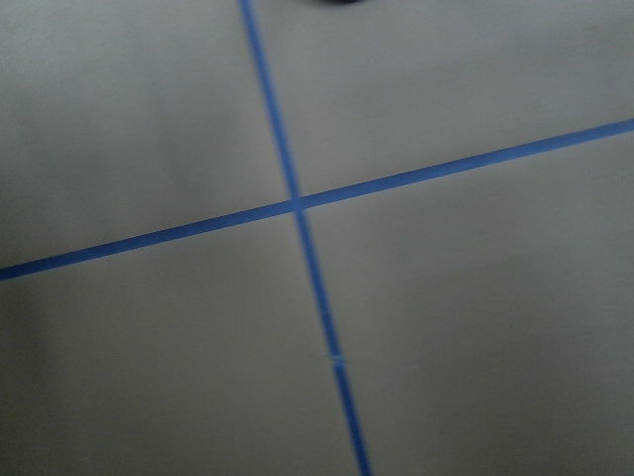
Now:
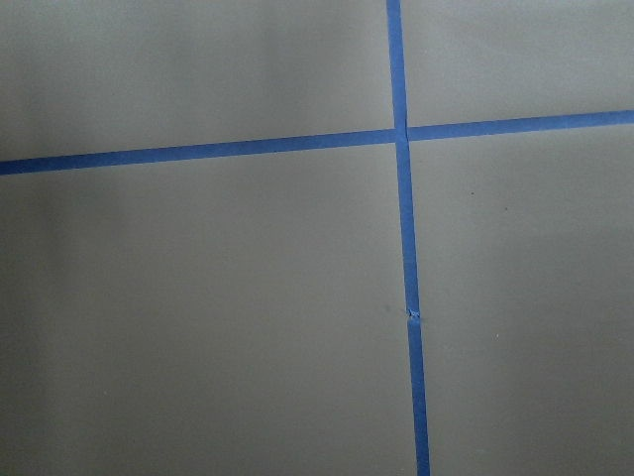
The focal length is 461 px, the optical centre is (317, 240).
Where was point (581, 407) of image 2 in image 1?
[501, 418]
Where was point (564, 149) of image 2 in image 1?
[444, 193]
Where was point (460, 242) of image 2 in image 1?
[365, 289]
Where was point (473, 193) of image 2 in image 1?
[369, 245]
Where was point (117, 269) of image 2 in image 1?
[75, 357]
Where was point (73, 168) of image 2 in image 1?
[24, 277]
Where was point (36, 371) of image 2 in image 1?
[23, 452]
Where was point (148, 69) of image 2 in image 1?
[71, 184]
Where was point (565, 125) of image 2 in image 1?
[441, 172]
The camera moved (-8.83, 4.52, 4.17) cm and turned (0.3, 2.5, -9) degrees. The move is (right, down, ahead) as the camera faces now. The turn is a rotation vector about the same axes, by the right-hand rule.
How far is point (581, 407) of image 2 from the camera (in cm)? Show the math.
Match in image 1: (501, 418)
Lens distortion: small
With the camera's turn undone = (501, 418) rotated by (-0.3, -2.5, 9) degrees = (449, 443)
Shift in x = 449 − 581 = -132 px
Pixels from centre = 449 − 317 = 132 px
Depth = (focal length × move right − pixels from centre × move ahead) ÷ shift = (461 × (-8.83) − 132 × 4.17) ÷ (-132) = (-4070.63 − 550.44) ÷ (-132) = -4621.07 ÷ (-132) = 35.0 cm
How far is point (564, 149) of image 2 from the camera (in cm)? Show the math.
Match in image 1: (444, 193)
Lens distortion: small
With the camera's turn undone = (444, 193) rotated by (-0.3, -2.5, 9) degrees = (428, 215)
Shift in x = 428 − 564 = -136 px
Pixels from centre = 428 − 317 = 111 px
Depth = (focal length × move right − pixels from centre × move ahead) ÷ shift = (461 × (-8.83) − 111 × 4.17) ÷ (-136) = (-4070.63 − 462.87) ÷ (-136) = -4533.5 ÷ (-136) = 33.3 cm
